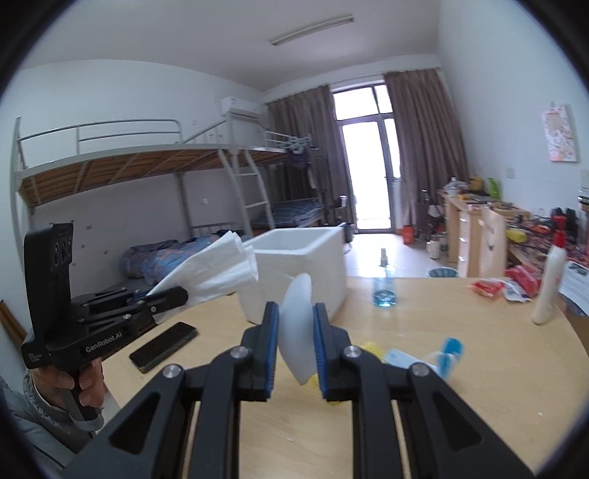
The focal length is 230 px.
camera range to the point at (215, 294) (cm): 22
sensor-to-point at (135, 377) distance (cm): 28
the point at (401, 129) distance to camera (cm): 281
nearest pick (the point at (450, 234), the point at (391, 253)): point at (450, 234)
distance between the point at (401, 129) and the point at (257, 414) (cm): 370
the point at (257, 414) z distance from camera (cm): 23
